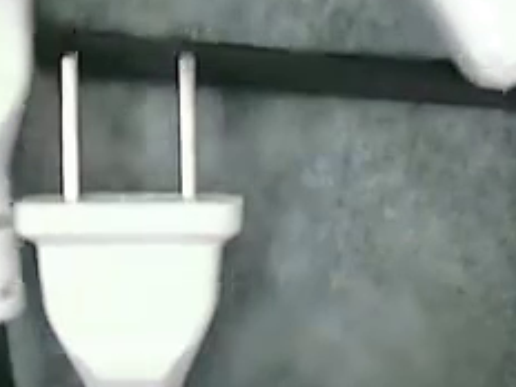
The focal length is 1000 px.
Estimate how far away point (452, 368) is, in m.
0.132
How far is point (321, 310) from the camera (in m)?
0.129
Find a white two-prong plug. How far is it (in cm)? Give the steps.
Position in the image: (130, 265)
Edge pixels: (39, 263), (215, 308)
Size in the image = √((215 − 39)² + (308 − 263)²) = 182 px
Real size ≈ 2.0 cm
Distance = focal length × real size / size in the image = 1000 × 2.0 / 182 = 11.0 cm
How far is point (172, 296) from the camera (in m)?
0.109
